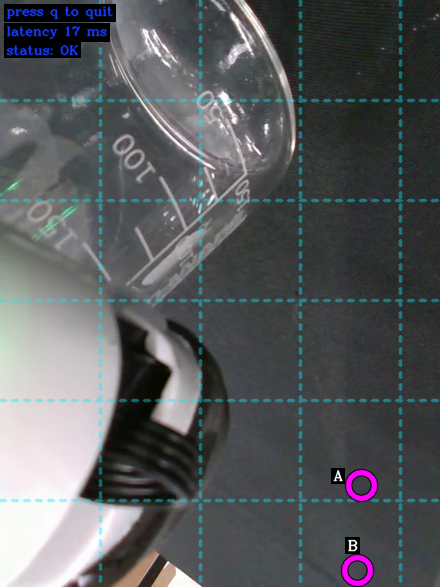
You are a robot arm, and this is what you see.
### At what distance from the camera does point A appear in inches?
Estimated at 9.9 in.

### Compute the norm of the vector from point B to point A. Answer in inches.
Looks like 3.5 in.

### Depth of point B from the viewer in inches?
That's 12.3 in.

